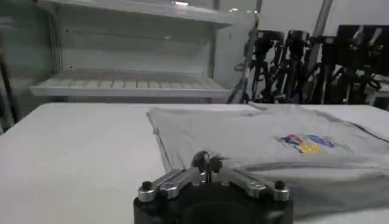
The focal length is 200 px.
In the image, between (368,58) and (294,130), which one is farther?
(368,58)

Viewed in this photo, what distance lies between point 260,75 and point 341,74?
68.5 centimetres

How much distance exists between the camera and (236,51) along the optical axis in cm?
128.5

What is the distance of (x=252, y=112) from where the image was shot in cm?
59.6

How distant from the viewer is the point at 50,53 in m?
1.069

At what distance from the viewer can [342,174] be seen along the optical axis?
34.4 centimetres

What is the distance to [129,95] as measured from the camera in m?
0.935

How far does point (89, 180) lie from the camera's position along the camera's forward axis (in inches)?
11.07

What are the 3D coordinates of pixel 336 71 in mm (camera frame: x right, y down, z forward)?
(1068, -305, 1503)

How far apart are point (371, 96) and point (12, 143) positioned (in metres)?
1.937

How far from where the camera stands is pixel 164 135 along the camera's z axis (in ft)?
1.390

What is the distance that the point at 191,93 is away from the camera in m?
1.010

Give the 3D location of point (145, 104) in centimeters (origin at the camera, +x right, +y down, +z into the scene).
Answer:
(-14.0, -2.0, 58.0)

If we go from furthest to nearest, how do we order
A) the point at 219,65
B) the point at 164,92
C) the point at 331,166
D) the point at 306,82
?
the point at 306,82 > the point at 219,65 > the point at 164,92 > the point at 331,166

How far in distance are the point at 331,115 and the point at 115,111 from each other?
663mm

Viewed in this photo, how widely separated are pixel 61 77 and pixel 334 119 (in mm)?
1177

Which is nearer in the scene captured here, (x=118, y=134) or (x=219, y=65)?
(x=118, y=134)

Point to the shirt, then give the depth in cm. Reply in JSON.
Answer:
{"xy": [261, 137], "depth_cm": 45.8}
